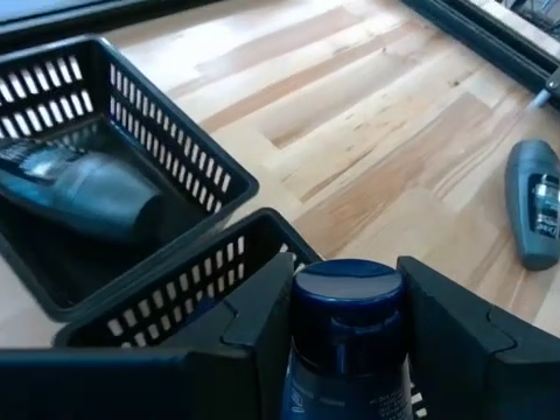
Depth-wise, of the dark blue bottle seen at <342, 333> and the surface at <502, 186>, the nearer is the dark blue bottle seen at <342, 333>.
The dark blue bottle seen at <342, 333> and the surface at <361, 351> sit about 0.6 cm from each other.
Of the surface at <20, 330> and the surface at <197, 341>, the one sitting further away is the surface at <20, 330>.
